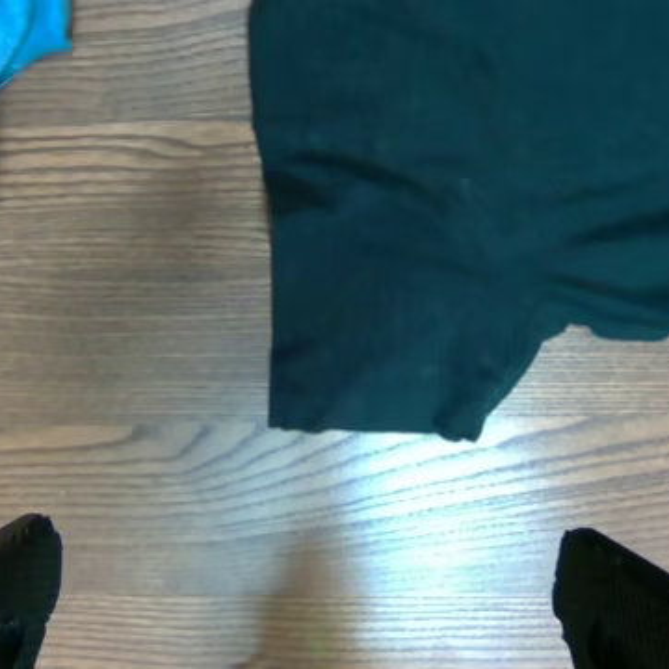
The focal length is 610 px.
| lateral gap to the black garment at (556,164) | 0.117m right |
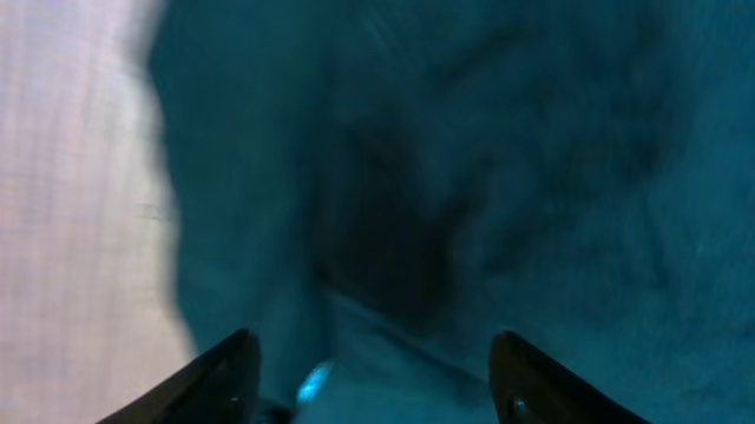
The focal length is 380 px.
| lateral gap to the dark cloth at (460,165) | 0.028m right |
